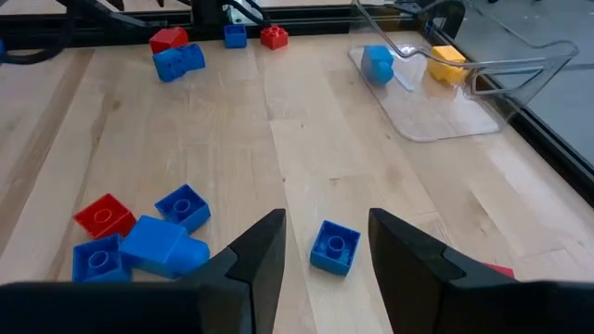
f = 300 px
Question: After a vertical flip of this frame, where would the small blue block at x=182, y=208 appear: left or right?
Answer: left

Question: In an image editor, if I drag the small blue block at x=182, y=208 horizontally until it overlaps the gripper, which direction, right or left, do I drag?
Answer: right

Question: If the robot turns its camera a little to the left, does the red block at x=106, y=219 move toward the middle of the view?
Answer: yes

